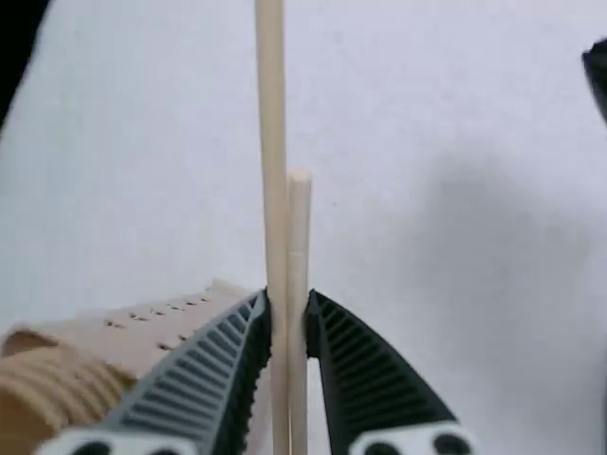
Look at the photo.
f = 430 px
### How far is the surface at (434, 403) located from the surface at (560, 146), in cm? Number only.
21.4

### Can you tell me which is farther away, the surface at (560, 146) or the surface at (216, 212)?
surface at (216, 212)

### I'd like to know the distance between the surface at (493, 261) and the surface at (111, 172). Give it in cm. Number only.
27.0

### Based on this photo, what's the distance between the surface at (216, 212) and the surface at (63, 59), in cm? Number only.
17.0

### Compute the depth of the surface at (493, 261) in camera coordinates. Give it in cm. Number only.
25.5

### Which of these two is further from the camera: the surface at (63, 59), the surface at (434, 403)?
surface at (63, 59)

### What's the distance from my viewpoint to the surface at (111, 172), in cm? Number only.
31.8

